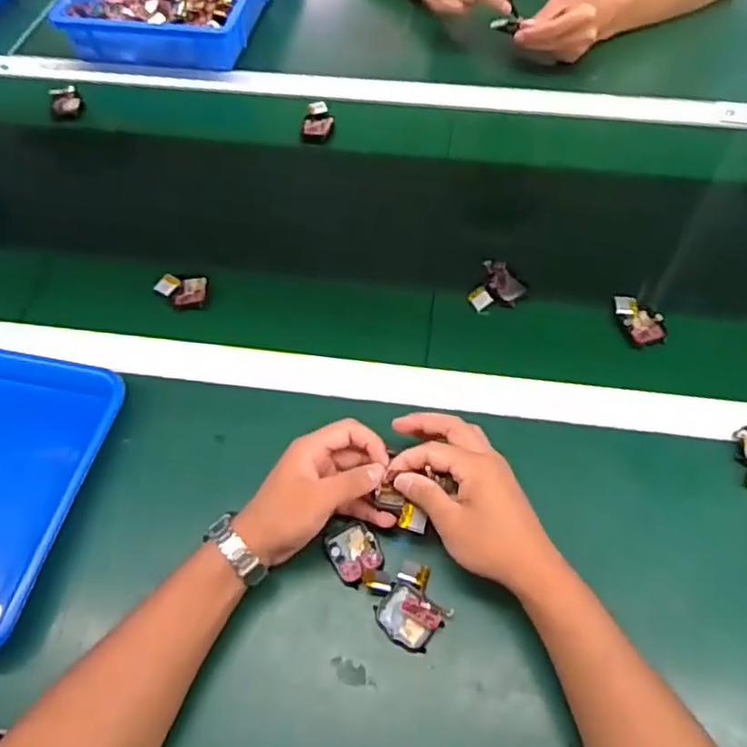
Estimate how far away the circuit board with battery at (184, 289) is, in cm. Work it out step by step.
Edge pixels: (153, 290), (208, 293)
True size ≈ 5.7 cm
Apparent size = √((208 - 153)² + (293 - 290)²) = 55 px
Focal length ≈ 640 px
Distance from the camera = focal length · true size / apparent size = 640 · 5.7 / 55 = 66.3 cm
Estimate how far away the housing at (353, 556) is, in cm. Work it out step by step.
Edge pixels: (338, 523), (369, 571)
True size ≈ 4.6 cm
Apparent size = √((369 - 338)² + (571 - 523)²) = 57 px
Distance from the camera = focal length · true size / apparent size = 640 · 4.6 / 57 = 51.6 cm
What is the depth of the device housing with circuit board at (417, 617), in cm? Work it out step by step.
Edge pixels: (382, 599), (433, 635)
True size ≈ 4.7 cm
Apparent size = √((433 - 382)² + (635 - 599)²) = 62 px
Distance from the camera = focal length · true size / apparent size = 640 · 4.7 / 62 = 48.5 cm
